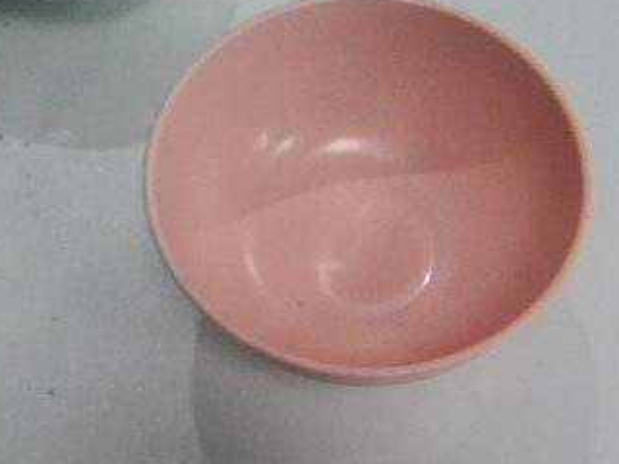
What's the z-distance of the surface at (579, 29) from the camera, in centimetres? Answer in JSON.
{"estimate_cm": 39.0}
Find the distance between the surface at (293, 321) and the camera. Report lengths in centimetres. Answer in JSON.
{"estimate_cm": 31.8}
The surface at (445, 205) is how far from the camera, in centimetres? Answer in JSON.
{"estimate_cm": 33.2}
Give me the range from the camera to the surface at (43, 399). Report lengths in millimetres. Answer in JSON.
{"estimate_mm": 315}
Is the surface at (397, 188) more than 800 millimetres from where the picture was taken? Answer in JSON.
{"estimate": false}
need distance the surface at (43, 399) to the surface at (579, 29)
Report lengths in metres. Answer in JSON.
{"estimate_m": 0.250}
